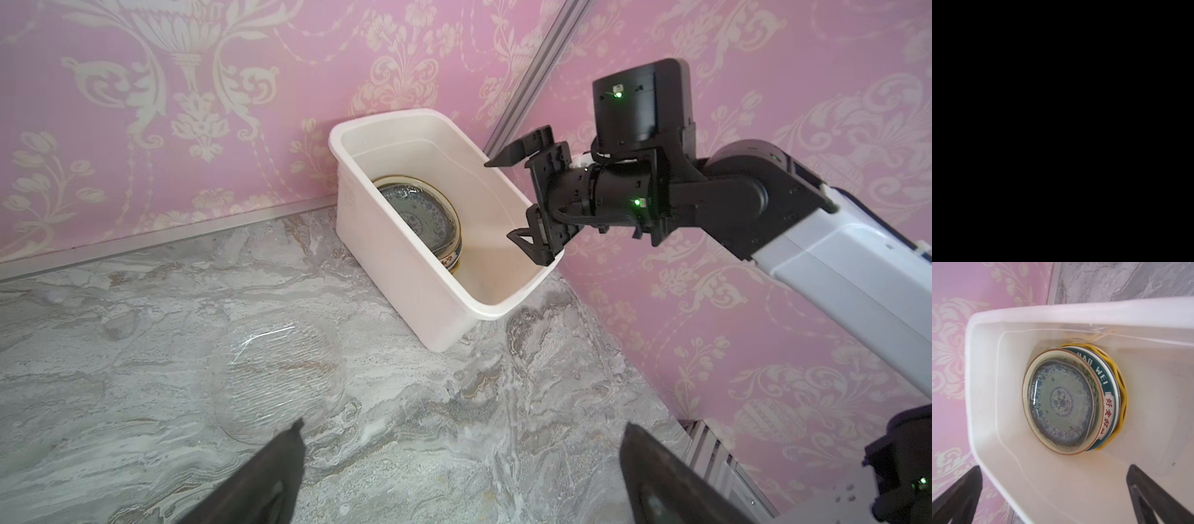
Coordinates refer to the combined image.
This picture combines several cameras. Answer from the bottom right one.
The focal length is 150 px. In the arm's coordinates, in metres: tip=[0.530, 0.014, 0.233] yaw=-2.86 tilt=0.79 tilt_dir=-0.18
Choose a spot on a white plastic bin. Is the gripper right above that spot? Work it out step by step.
White plastic bin: pixel (1069, 488)
Going straight down, the gripper lands at: (1134, 407)
Error right in the picture ≈ -0.057 m
Error up in the picture ≈ -0.105 m
Picture right, in the arm's axes = (cos(yaw), sin(yaw)) = (cos(-2.86), sin(-2.86)) = (-0.961, -0.278)
Picture up, in the arm's axes = (-sin(yaw), cos(yaw)) = (0.278, -0.961)
Move = error right * picture right + error up * picture up = -0.057 * (-0.961, -0.278) + (-0.105) * (0.278, -0.961) = (0.026, 0.117) m
Target = tip + move = (0.530, 0.014) + (0.026, 0.117) = (0.556, 0.131) m
Distance to move = sqrt(0.026^2 + 0.117^2) = 0.120 m
Lined up (within 0.02 m)? 0.120 >= 0.02, so no
